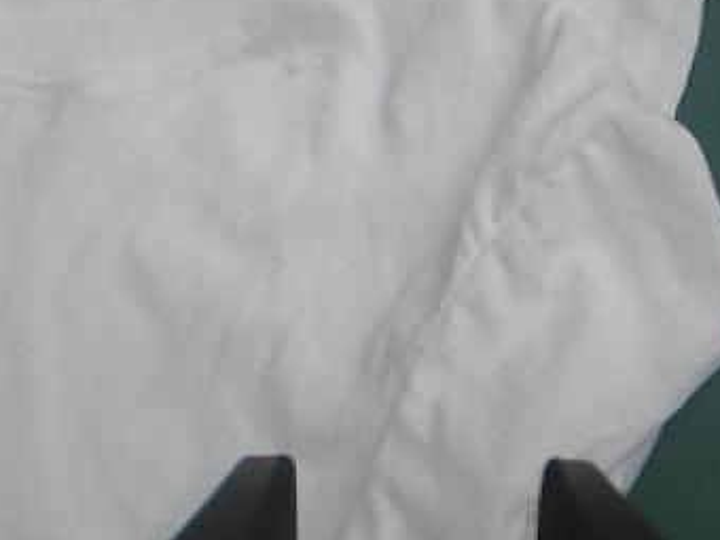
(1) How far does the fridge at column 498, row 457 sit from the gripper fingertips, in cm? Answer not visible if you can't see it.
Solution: not visible
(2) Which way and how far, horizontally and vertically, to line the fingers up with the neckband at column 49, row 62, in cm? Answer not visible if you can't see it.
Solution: left: 10.6 centimeters / up: 1.8 centimeters
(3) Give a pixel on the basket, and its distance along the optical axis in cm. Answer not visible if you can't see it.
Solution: not visible
